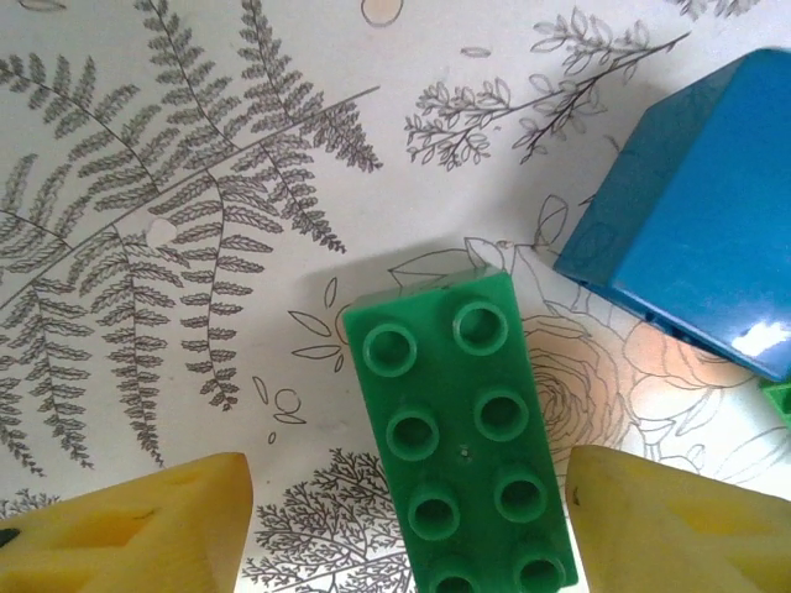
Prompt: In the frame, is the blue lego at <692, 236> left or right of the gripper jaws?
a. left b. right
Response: b. right

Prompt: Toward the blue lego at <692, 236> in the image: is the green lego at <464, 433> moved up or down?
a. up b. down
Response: a. up

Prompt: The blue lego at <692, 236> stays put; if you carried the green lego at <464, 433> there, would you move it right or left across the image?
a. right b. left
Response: a. right

